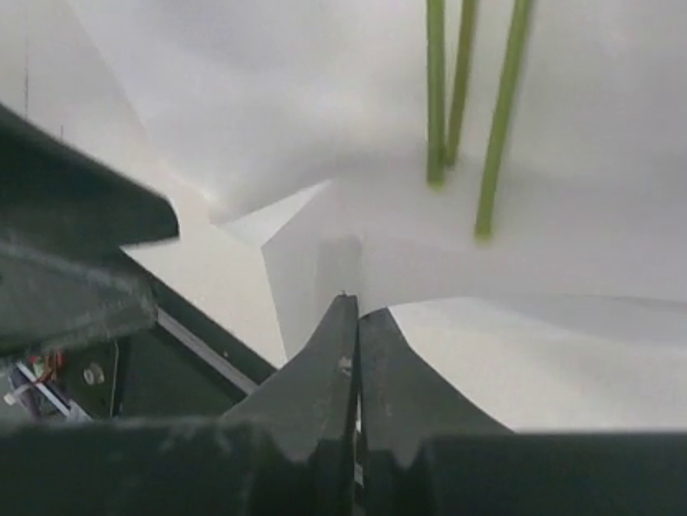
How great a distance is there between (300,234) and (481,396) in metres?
0.104

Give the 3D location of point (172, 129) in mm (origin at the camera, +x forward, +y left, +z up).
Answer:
(322, 86, 65)

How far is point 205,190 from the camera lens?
1.045 feet

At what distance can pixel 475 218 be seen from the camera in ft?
0.760

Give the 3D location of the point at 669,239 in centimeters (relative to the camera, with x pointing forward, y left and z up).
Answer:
(19.3, -10.0, 0.6)

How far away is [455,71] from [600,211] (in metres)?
0.069

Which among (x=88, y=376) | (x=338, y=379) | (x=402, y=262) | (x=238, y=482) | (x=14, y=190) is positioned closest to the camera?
(x=238, y=482)

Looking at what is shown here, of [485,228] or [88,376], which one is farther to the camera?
[88,376]

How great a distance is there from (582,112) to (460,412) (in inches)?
5.81

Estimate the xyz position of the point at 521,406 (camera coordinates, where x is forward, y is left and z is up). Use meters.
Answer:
(0.241, -0.067, -0.056)

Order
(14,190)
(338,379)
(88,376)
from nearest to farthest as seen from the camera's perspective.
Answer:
1. (338,379)
2. (14,190)
3. (88,376)

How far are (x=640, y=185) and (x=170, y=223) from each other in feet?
0.469

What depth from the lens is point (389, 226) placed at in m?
0.256

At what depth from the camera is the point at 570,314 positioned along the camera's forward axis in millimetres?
219

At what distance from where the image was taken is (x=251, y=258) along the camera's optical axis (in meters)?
0.311

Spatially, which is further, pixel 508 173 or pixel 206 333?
pixel 206 333

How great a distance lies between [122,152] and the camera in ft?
1.157

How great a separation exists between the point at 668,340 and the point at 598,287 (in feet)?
0.087

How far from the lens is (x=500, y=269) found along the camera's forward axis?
231 mm

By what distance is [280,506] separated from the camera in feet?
0.143

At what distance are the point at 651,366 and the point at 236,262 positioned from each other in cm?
19.2

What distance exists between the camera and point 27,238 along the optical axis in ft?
0.491

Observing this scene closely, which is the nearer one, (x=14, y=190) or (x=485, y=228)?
(x=14, y=190)
